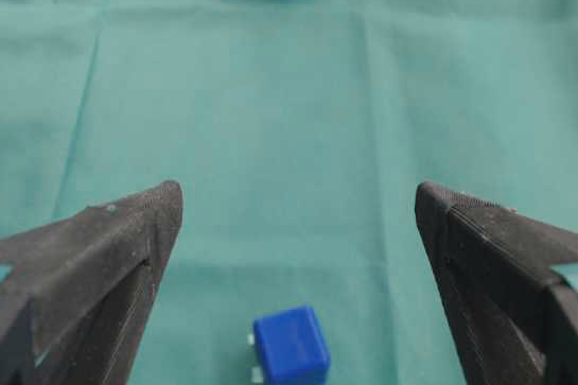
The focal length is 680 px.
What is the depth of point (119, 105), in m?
0.55
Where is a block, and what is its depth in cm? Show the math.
Position in the image: (292, 350)
Edges: (258, 358), (326, 345)
Size in pixels = √((326 - 258)² + (358 - 345)²) = 69 px
Real size ≈ 4.1 cm
Depth = focal length × real size / size in pixels = 680 × 4.1 / 69 = 40.4 cm
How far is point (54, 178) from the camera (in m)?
0.51
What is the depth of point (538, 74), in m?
0.59
